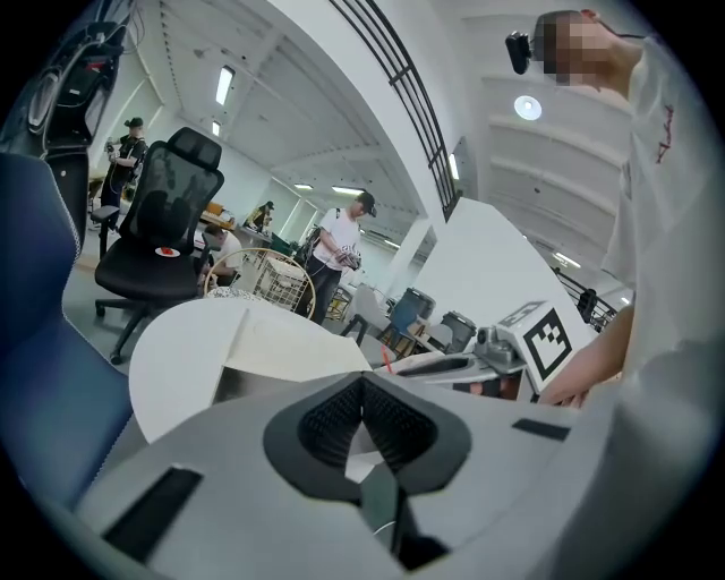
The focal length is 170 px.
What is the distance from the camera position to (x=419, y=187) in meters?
2.34

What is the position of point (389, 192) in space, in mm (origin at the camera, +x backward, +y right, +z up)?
(-3321, 566, 2052)

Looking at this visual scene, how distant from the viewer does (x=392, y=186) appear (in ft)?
10.02

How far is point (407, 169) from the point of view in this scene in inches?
77.90

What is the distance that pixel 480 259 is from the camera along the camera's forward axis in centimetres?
311.7

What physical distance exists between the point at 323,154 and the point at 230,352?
3.95 metres

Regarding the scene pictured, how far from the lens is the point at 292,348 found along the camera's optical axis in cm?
26.7

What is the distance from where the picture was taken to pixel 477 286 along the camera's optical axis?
10.088 ft

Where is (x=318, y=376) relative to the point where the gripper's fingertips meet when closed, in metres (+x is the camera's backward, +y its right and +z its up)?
(-0.131, -0.074, -0.081)

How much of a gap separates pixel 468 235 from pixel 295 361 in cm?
413.7

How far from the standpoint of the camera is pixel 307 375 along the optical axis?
23.0 cm

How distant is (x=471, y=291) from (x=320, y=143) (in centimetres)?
415.1

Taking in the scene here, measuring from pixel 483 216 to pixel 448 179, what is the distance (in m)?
1.14

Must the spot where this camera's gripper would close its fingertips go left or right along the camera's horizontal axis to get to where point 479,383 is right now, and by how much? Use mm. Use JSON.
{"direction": "right", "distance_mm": 106}

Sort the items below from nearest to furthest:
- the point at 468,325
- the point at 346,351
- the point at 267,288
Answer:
the point at 346,351
the point at 267,288
the point at 468,325

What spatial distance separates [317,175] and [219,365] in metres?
5.14

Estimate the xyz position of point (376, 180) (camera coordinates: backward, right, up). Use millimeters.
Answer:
(-3130, 289, 2196)

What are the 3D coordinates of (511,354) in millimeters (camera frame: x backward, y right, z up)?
(-131, 146, -64)

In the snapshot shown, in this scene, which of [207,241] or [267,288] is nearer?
[207,241]

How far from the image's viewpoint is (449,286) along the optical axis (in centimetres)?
335.3

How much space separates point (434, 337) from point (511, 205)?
6.21m

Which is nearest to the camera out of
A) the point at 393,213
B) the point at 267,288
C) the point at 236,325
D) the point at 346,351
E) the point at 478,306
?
the point at 236,325

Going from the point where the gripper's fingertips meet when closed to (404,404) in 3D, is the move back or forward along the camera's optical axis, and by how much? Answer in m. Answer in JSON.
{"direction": "back", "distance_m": 0.037}

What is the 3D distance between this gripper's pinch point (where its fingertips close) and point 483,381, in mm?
117

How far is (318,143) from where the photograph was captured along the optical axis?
2.63 meters

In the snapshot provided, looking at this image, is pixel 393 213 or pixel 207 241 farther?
pixel 393 213

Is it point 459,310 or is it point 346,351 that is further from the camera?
point 459,310
